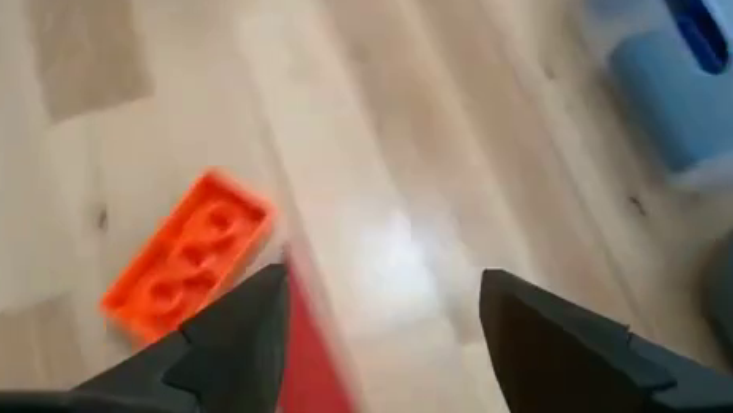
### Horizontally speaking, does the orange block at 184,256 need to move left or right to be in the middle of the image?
Right.

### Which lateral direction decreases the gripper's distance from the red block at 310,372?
Left.

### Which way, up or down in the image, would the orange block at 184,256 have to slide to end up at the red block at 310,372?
Down.

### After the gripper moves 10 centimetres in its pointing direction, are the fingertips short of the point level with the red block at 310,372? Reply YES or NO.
NO.

